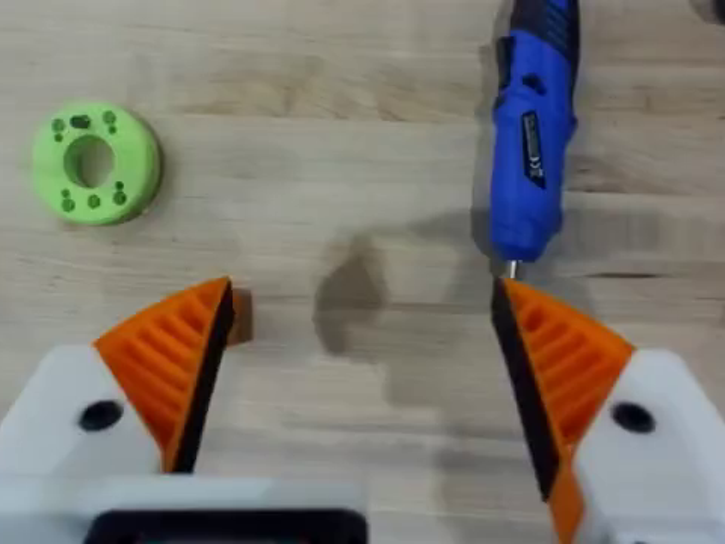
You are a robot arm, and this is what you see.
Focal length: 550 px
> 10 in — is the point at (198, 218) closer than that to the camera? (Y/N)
N
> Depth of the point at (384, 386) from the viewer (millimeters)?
408 mm
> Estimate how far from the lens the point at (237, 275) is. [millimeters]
411 mm
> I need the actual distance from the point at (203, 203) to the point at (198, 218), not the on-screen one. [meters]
0.012 m
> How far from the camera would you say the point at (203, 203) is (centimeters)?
41.0 cm
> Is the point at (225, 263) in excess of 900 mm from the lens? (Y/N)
N
